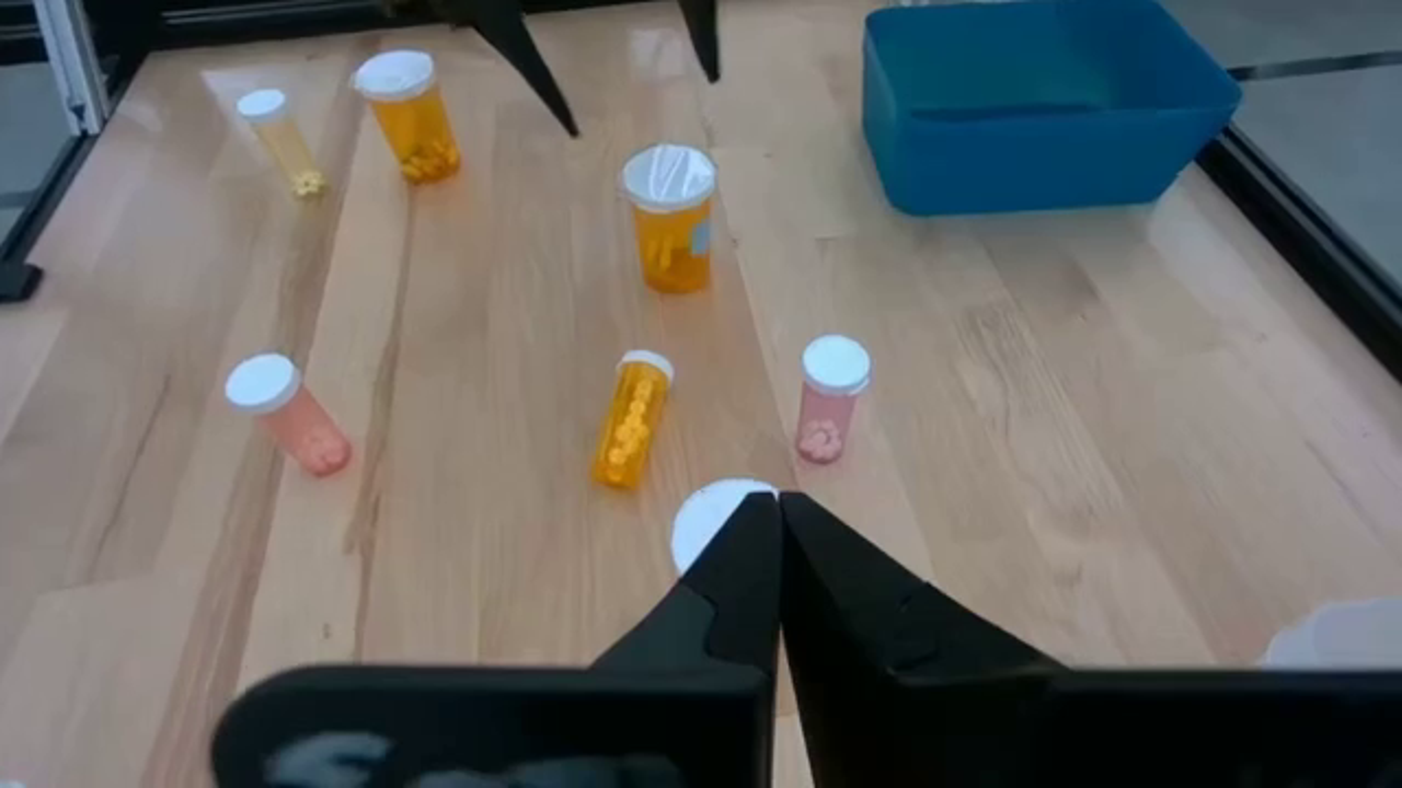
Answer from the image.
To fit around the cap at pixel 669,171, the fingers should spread 46 millimetres.
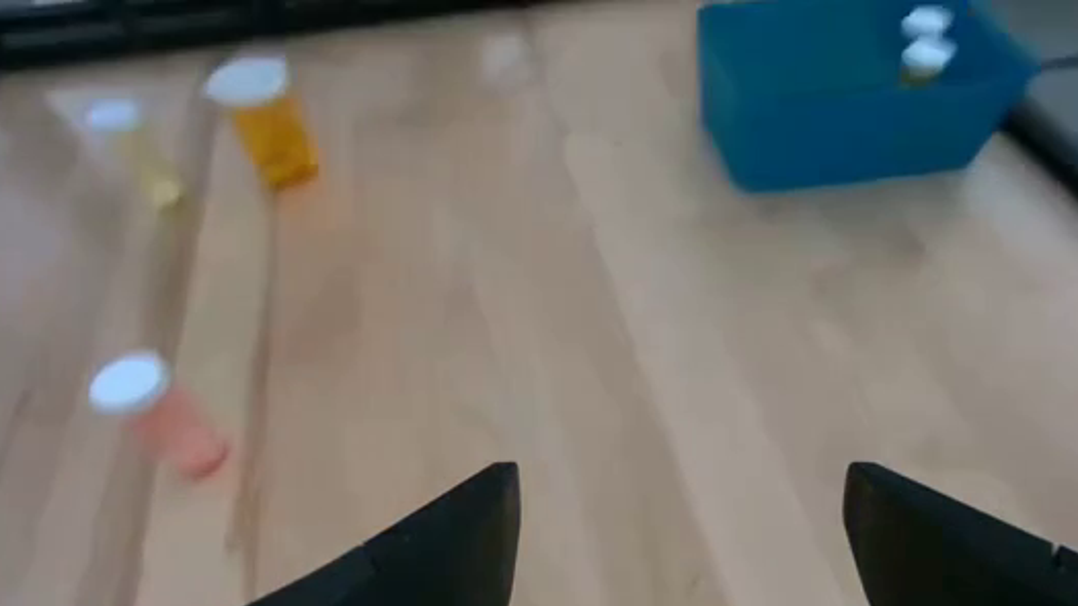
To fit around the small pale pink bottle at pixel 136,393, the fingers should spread 28 millimetres.
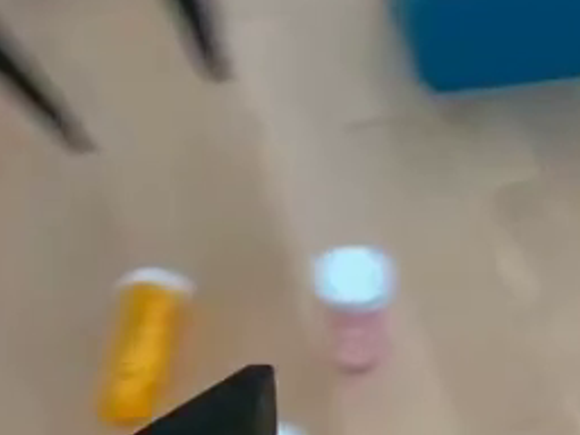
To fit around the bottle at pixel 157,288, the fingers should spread 24 millimetres.
